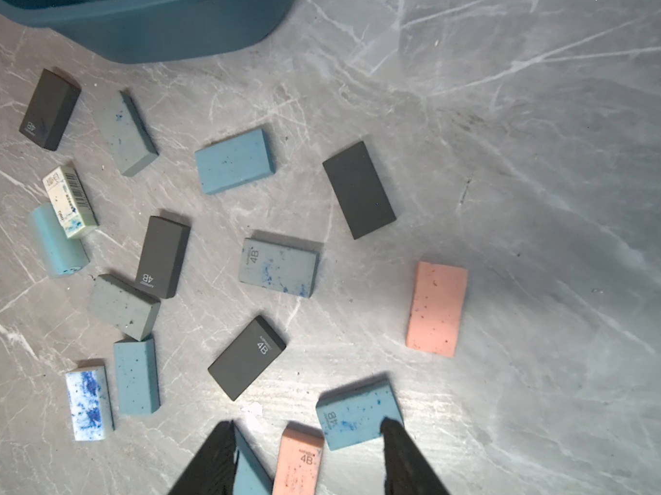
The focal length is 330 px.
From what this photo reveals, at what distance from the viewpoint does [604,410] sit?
17.3cm

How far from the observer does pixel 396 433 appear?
0.281 feet

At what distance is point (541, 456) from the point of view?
17.7cm

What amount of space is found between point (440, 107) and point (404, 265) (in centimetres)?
8.2

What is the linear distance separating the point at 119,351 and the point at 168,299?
44mm

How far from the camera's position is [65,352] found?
21.9 centimetres

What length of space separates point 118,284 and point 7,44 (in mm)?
187

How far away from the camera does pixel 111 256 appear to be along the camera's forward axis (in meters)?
0.21

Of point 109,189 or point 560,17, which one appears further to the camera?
point 109,189

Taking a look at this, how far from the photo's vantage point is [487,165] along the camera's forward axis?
179 millimetres

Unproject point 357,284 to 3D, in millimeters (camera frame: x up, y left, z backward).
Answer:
(-20, -14, -190)

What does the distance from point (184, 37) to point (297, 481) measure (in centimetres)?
23.7

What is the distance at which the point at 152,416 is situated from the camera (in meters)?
0.21

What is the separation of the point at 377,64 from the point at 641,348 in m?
0.19

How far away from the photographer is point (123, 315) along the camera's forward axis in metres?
0.20

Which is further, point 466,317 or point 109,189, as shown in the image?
point 109,189

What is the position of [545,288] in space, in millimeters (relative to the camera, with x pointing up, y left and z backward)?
(-20, -110, -176)

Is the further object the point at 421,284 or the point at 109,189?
the point at 109,189

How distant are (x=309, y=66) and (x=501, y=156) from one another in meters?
0.12

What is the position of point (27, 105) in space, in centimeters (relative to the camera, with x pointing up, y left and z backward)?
(9.5, 21.8, -22.0)

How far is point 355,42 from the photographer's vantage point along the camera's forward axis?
0.19 m
